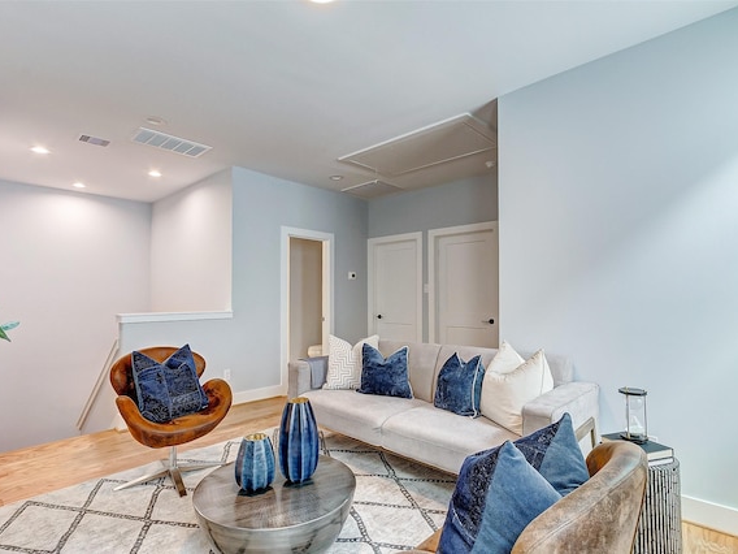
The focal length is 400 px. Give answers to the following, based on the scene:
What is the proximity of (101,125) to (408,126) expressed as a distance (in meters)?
2.62

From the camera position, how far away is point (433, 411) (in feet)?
8.74

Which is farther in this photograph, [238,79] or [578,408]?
[238,79]

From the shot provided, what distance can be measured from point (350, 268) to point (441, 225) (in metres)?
1.42

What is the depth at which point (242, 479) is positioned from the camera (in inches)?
67.6

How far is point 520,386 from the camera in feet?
7.71

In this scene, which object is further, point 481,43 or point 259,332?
point 259,332

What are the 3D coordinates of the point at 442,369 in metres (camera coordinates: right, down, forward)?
(0.52, 0.66, 2.84)

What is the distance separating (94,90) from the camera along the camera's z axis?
2.80 m

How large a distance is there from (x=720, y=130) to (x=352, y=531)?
286 cm

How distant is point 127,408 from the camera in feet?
7.76

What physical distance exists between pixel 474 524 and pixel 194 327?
3.81 m

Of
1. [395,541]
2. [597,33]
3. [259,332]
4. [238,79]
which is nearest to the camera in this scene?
[395,541]

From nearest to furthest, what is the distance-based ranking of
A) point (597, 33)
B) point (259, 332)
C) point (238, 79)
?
point (597, 33)
point (238, 79)
point (259, 332)

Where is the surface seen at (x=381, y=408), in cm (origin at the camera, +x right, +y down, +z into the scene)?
(8, 91, 276)

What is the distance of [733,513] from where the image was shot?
2.09 metres

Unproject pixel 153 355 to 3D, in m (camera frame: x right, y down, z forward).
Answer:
(-1.57, 0.57, 2.89)

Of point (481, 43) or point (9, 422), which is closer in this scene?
point (481, 43)

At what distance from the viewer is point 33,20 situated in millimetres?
2098

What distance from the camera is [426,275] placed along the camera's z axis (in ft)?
17.2

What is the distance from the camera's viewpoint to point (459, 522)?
106cm

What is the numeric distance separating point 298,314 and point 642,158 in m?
4.65

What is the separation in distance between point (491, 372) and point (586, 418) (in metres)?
0.56
